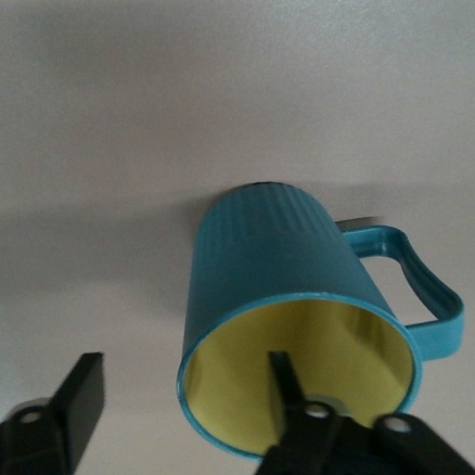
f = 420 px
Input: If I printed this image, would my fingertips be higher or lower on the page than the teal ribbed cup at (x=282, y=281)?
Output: Lower
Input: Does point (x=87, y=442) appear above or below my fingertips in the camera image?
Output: Below
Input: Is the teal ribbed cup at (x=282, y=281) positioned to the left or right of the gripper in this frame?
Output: Right
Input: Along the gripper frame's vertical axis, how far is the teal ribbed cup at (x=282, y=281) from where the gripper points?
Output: Up by 4.3 centimeters
